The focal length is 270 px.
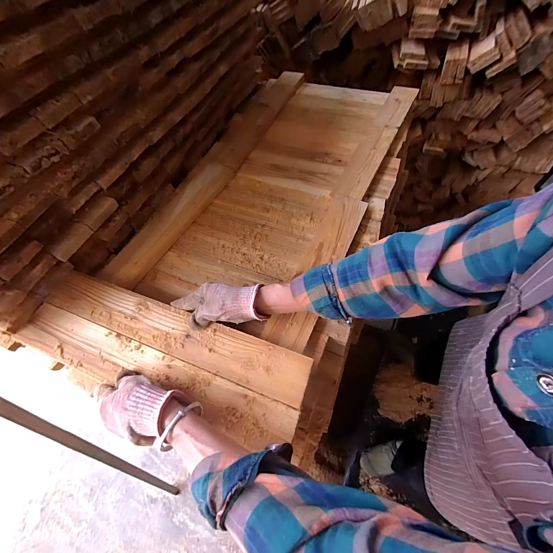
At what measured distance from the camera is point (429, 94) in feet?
3.312

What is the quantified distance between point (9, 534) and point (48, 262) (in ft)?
6.983

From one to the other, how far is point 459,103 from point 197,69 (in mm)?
917

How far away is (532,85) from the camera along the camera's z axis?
0.929 metres

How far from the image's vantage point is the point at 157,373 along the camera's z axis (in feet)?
1.336

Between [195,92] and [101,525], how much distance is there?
7.160 feet

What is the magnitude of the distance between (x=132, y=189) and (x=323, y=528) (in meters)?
0.652

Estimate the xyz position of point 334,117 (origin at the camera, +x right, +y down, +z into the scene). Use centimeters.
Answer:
(17.3, -47.0, 80.9)

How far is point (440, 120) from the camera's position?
1.123m

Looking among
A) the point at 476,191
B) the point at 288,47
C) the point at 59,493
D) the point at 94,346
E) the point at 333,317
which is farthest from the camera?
the point at 59,493

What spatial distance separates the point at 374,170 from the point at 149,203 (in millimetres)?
535

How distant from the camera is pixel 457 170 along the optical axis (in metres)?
1.305

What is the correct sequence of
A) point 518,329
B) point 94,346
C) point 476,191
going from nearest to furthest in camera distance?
point 518,329 → point 94,346 → point 476,191

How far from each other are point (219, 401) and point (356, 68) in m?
1.269

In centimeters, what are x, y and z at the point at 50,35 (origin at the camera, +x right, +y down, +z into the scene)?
(-33.6, -35.8, 40.6)

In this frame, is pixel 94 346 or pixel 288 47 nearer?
pixel 94 346

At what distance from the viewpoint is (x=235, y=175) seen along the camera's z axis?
0.705 meters

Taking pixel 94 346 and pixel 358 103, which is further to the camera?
pixel 358 103

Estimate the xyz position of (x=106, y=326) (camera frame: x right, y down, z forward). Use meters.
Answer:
(-0.282, 0.083, 0.455)

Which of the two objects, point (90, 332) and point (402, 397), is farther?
point (402, 397)

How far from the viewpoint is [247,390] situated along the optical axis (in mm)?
387

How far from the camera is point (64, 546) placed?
1.504 metres

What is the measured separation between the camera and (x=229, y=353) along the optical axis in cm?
41.7
